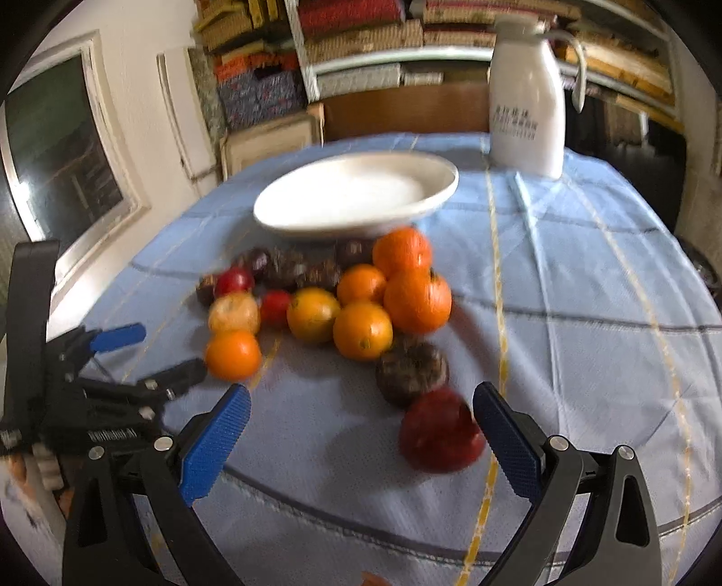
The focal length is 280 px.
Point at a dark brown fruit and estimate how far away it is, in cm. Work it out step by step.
Pixel: (412, 371)
Opposite edges: (378, 386), (440, 350)
Span in pixels = √((440 - 378)² + (386 - 350)²) = 72 px
Real span ≈ 4.0 cm
Distance from the camera = focal length × real span / span in pixels = 280 × 4.0 / 72 = 15.6 cm
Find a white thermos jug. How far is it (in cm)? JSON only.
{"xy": [527, 97], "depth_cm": 27.4}
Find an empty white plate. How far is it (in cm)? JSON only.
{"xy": [356, 193], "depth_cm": 36.0}
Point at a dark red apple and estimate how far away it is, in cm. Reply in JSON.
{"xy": [440, 430], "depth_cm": 10.4}
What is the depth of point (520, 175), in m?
0.36
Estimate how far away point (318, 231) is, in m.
0.24
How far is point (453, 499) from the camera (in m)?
0.11
